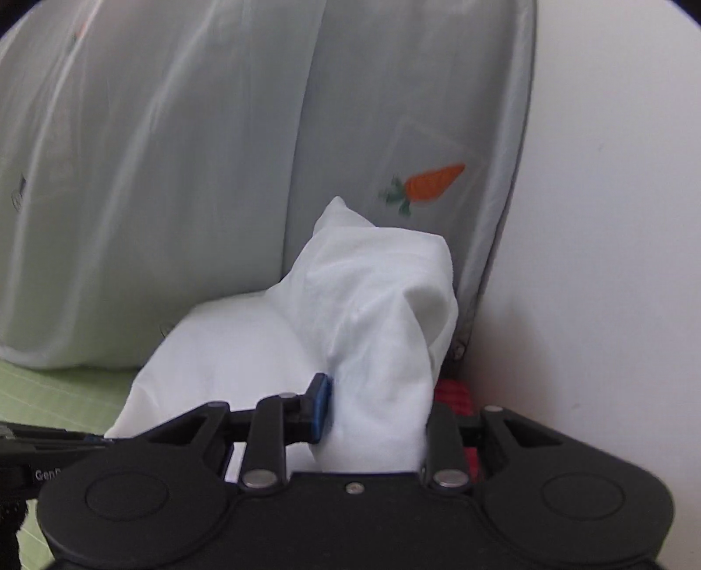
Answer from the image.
Tell me the distance from the camera to the white wall located at (613, 219). Measure in cm. Round it. Leave out the unit.
13
For this photo, is the point at (217, 511) or the point at (86, 206) closer to the camera?
point at (217, 511)
What depth would a depth sensor at the camera report for the point at (468, 249) (cm)? Round it. Leave out the unit.
27
Would you say the point at (602, 376) sits under 20 cm away from the camera? (yes/no)
yes
